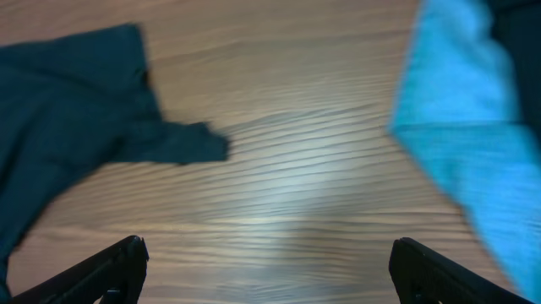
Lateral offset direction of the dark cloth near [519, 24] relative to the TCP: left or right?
right
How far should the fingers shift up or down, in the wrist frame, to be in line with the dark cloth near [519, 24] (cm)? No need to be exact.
7 up
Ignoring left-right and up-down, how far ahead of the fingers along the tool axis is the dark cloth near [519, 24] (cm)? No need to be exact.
23
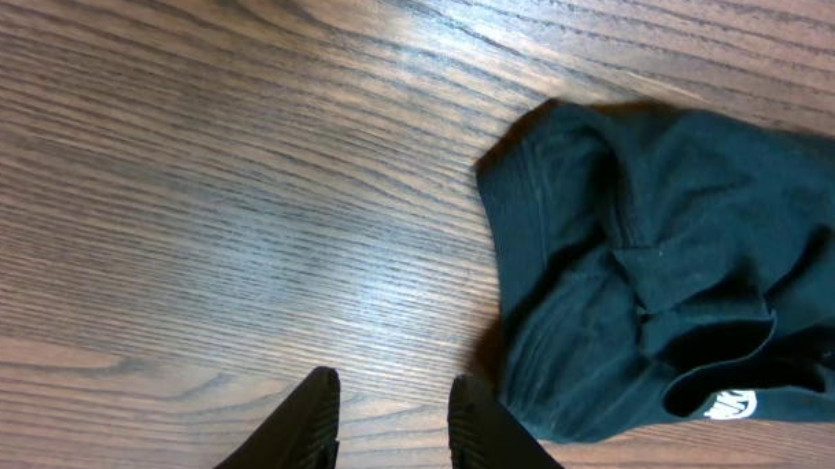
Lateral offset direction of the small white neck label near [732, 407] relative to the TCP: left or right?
right
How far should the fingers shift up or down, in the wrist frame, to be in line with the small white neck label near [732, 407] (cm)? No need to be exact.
9 down
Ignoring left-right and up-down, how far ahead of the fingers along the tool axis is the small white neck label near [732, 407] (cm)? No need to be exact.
8
